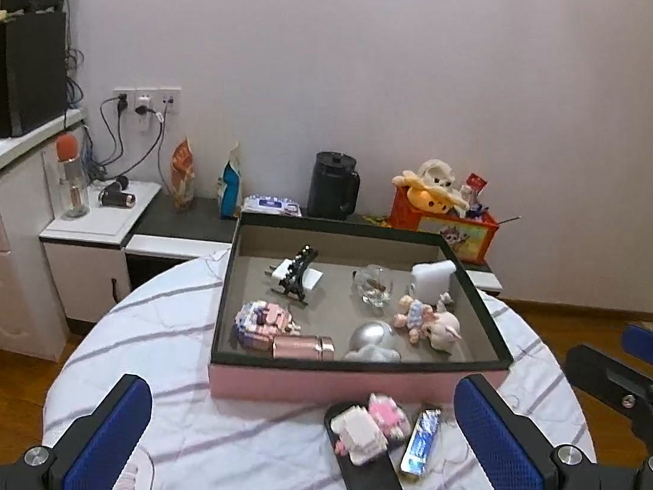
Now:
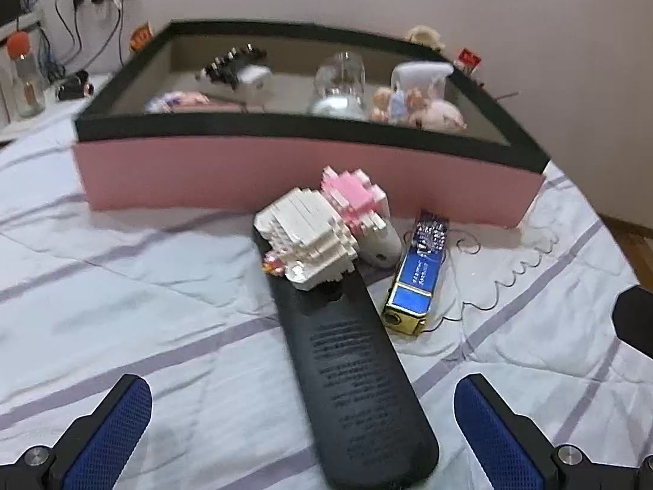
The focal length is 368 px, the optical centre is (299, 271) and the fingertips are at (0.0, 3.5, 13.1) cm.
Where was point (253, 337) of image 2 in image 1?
[329, 486]
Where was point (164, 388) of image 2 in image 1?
out of view
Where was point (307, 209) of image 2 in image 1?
[362, 425]
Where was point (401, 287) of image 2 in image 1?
[408, 458]
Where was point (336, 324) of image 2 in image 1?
[373, 480]
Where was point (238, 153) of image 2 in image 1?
[318, 381]
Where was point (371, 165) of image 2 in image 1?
[396, 383]
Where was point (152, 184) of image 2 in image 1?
[260, 390]
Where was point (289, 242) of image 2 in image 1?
[352, 442]
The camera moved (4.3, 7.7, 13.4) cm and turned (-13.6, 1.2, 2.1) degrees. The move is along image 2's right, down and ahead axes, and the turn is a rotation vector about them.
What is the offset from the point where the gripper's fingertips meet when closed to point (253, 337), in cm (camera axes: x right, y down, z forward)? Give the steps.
In image 1: (329, 486)
Lens distortion: too large to triangulate
Depth ≈ 15.4 cm
Right of the camera = (x - centre x) × depth / focal length = (253 - 299) × 15.4 / 368 = -1.9 cm
Down from the camera = (y - centre y) × depth / focal length = (337 - 271) × 15.4 / 368 = 2.8 cm
Offset = (right, down, depth) - fingertips = (-1.9, 2.8, 15.4) - (0.0, 3.5, 13.1) = (-1.9, -0.7, 2.3) cm
Between the fingers? no
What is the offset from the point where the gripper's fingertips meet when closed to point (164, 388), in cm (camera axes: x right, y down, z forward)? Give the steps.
In image 1: out of view, so can't triangulate
Depth ≈ 13.2 cm
Right of the camera ≈ -5.3 cm
Down from the camera ≈ 4.5 cm
Offset = (right, down, depth) - fingertips = (-5.3, 4.5, 13.2) - (0.0, 3.5, 13.1) = (-5.3, 1.0, 0.1) cm
Between the fingers? no
